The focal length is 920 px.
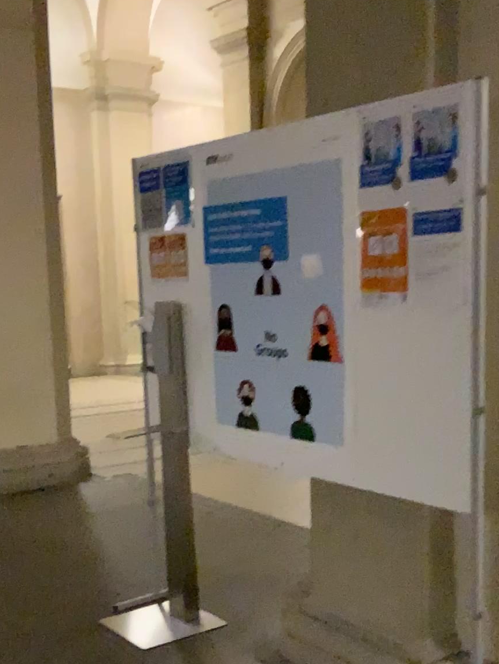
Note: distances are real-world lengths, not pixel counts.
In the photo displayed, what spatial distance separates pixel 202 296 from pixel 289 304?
0.52 meters

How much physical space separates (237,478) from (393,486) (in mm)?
2049

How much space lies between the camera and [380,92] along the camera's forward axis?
114 inches

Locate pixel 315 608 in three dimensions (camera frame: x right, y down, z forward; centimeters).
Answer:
(23, 98, 320)

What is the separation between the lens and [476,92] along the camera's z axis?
2661 millimetres

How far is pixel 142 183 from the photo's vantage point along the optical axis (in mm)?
3849

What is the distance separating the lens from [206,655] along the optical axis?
135 inches

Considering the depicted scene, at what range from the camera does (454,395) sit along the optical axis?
2654mm

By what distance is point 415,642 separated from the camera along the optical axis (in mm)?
2822

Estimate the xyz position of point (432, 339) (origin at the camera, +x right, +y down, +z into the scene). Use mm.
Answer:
(534, 22, 2682)

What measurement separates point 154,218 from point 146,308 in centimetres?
37

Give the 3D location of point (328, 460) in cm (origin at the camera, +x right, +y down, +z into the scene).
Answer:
(27, 43, 307)

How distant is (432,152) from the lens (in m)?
2.65

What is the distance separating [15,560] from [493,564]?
8.89ft

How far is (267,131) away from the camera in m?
3.30

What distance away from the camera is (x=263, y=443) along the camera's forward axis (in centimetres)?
334
